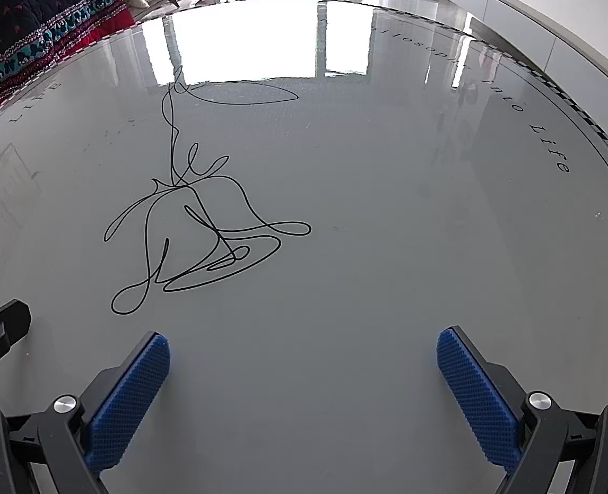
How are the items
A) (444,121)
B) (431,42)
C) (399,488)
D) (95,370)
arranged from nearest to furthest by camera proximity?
(399,488) → (95,370) → (444,121) → (431,42)

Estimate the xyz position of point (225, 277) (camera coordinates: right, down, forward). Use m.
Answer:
(-0.032, 0.013, 0.130)

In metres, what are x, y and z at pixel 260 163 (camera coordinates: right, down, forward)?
(-0.023, -0.044, 0.169)

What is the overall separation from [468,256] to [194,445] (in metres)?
0.14

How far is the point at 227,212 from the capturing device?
15.0cm

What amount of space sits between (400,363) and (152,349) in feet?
0.28

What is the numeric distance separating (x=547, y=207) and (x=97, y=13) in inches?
77.24

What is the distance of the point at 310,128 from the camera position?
0.615 feet

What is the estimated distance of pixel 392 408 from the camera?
10.0cm

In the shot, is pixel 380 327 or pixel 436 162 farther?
pixel 436 162

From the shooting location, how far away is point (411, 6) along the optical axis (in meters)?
2.03

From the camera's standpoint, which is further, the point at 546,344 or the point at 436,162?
the point at 436,162

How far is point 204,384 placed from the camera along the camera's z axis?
0.344 ft

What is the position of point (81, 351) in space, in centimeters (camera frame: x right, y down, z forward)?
(-9.3, 4.4, 10.9)

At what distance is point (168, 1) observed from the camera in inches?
77.99

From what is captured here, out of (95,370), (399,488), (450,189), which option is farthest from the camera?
(450,189)

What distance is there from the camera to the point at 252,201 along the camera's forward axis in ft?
0.50

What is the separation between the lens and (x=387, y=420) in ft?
0.32

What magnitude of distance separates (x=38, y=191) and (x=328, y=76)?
232 mm

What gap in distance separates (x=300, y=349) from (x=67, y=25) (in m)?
1.69

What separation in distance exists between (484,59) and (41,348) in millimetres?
446

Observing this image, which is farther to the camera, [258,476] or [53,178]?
[53,178]

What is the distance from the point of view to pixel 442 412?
0.321 feet
